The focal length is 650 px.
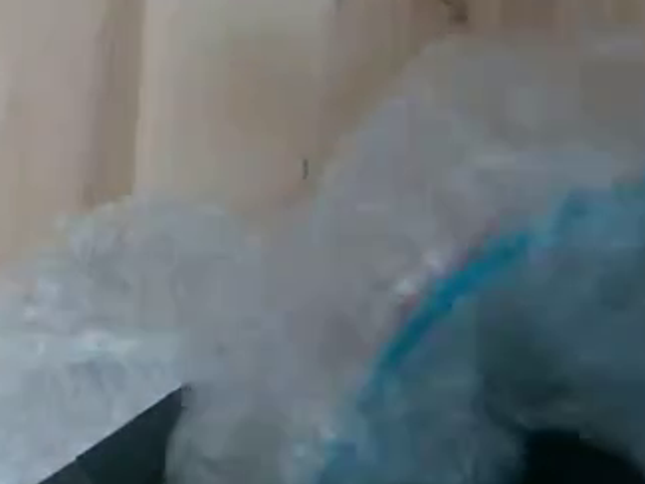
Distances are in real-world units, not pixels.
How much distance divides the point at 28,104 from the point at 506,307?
12.4 cm

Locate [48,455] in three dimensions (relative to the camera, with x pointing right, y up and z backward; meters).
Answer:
(-0.061, -0.047, -0.135)

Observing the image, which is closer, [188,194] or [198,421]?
[198,421]

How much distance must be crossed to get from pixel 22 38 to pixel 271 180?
2.76 inches

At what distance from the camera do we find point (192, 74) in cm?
16.1

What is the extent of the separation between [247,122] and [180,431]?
0.098 m

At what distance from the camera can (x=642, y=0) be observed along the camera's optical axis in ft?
0.583

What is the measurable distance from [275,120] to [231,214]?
0.026m

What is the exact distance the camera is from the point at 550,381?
0.298 feet

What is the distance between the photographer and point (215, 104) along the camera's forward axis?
0.529ft

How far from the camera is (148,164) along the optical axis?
15.8 centimetres

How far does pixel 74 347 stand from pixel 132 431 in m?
0.068

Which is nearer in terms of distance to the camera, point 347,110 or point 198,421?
point 198,421

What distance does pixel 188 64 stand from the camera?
0.527 feet

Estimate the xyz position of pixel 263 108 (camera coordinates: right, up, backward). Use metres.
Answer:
(-0.015, 0.033, -0.163)

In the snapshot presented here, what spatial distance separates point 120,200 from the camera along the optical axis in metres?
0.156

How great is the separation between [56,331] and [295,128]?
0.076m

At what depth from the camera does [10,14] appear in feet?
0.507

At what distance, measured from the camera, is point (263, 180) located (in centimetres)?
16.2

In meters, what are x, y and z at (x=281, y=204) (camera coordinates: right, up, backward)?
(-0.011, 0.009, -0.162)
